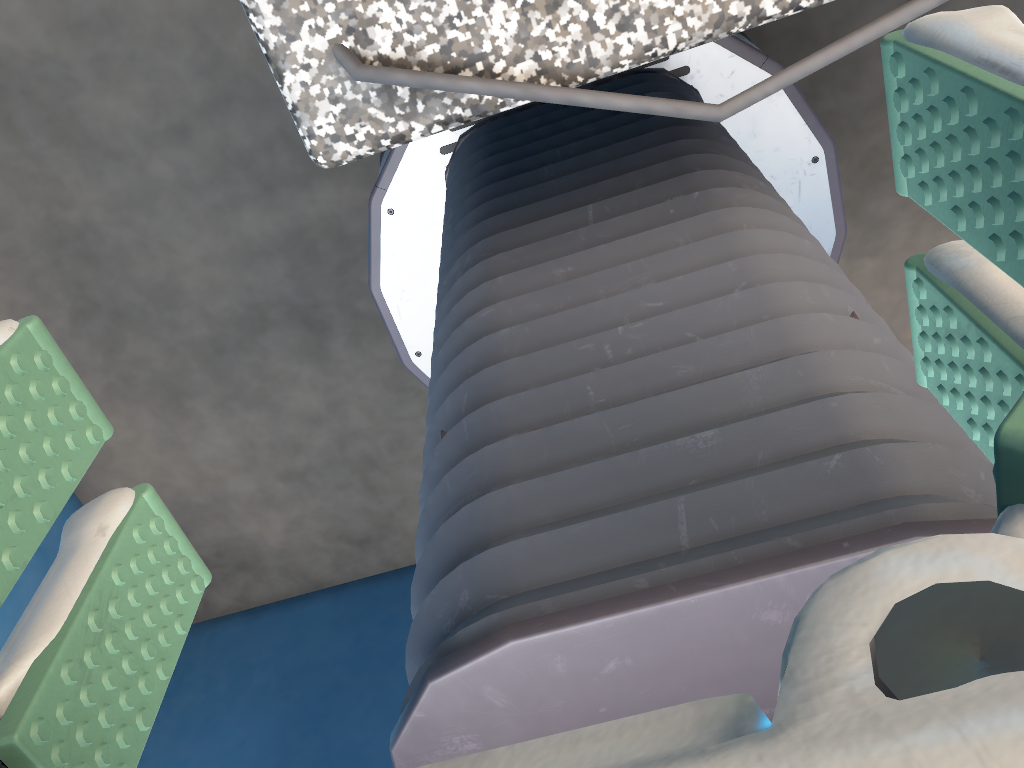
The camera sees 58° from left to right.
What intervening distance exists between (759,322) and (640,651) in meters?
0.232

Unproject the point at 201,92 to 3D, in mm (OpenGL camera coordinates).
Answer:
(-427, 401, -1265)

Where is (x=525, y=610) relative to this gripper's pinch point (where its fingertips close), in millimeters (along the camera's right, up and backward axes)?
(8, -99, -252)

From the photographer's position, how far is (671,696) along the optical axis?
0.384 m

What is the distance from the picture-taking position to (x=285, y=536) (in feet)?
5.516

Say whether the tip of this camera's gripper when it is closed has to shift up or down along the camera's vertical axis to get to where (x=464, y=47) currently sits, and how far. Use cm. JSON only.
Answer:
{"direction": "up", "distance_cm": 17.8}

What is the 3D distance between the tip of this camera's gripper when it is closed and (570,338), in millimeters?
452

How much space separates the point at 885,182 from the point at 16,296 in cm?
132.9

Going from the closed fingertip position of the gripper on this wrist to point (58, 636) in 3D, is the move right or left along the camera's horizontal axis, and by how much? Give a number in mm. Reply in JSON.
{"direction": "left", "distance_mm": 53}

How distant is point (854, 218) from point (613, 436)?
1069 mm

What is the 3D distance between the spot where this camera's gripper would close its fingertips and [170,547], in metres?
0.058

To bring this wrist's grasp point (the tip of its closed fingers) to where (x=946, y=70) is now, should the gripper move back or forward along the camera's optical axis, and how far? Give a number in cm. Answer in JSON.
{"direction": "back", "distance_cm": 3.4}

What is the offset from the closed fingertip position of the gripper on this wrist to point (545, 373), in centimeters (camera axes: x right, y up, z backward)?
(2.2, 0.1, -41.9)

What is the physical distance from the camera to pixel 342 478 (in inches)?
63.67

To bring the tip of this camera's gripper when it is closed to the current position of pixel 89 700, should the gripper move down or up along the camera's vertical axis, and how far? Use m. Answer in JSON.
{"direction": "down", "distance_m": 0.044}

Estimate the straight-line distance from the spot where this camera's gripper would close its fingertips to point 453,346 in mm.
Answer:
511

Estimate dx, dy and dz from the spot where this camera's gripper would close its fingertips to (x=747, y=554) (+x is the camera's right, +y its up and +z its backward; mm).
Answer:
(97, -74, -239)

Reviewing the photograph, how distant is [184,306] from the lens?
1433 millimetres

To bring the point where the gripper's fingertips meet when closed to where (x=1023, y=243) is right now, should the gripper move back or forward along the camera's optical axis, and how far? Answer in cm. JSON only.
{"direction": "back", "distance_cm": 4.0}

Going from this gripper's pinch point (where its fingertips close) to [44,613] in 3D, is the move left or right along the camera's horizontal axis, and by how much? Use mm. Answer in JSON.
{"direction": "left", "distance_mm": 57}
